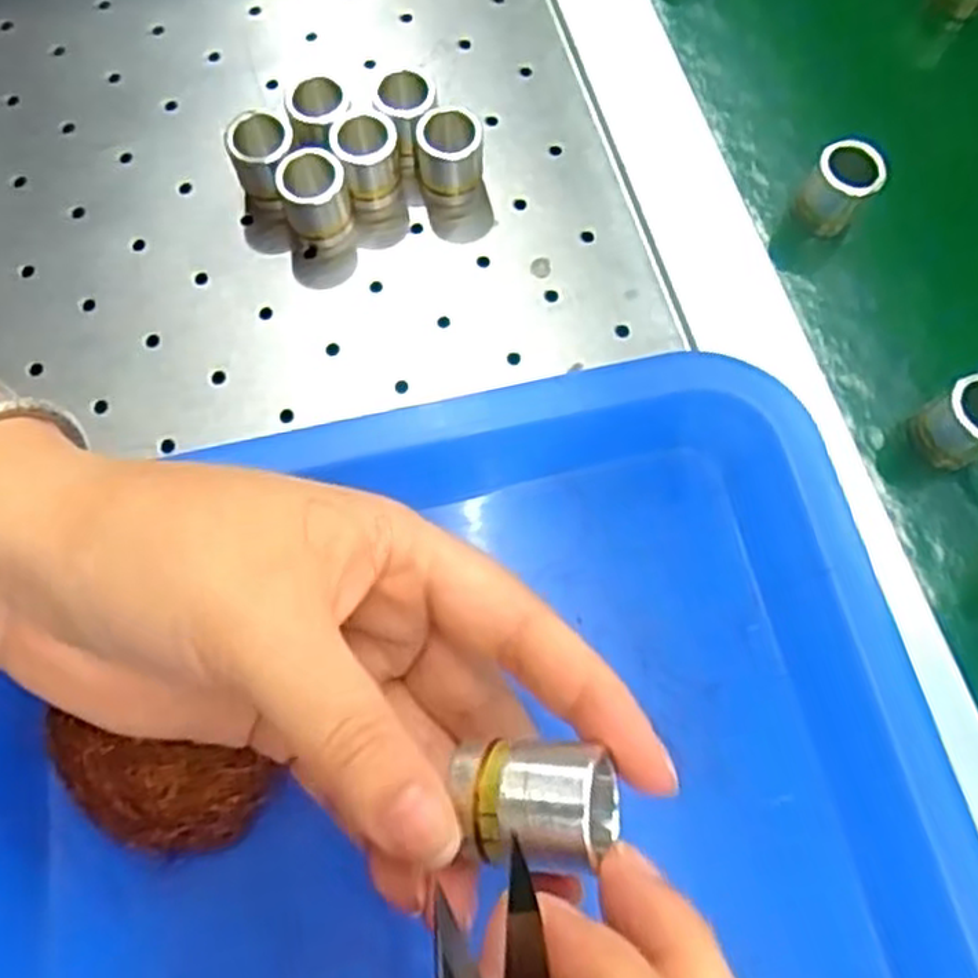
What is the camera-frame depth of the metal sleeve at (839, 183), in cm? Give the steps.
Edge pixels: (873, 145), (801, 227)
Physical span across the line of sight: about 4.0 cm
Span in pixels = sqrt((873 - 801)^2 + (227 - 145)^2) = 109 px
Focal length: about 910 px
Distance from the camera = focal length * physical span / span in pixels = 910 * 4.0 / 109 = 33.4 cm
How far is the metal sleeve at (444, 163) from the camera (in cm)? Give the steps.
Edge pixels: (449, 106), (449, 206)
Physical span across the line of sight: about 3.6 cm
Span in pixels = 206 - 106 = 100 px
Distance from the camera = focal length * physical span / span in pixels = 910 * 3.6 / 100 = 32.8 cm
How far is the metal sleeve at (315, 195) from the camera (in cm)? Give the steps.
Edge pixels: (302, 147), (327, 255)
Physical span across the line of sight: about 3.9 cm
Span in pixels = sqrt((327 - 302)^2 + (255 - 147)^2) = 111 px
Distance from the camera = focal length * physical span / span in pixels = 910 * 3.9 / 111 = 32.0 cm
